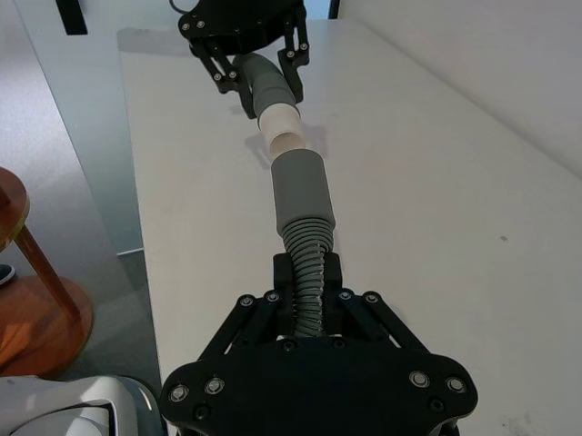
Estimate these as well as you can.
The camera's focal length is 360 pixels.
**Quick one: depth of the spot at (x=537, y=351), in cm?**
25.1

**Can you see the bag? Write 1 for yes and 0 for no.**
0

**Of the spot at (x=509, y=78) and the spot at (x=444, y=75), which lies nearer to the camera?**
spot at (x=509, y=78)

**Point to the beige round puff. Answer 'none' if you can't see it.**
none

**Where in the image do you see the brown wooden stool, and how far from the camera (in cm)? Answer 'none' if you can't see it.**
(x=28, y=291), 94.4 cm

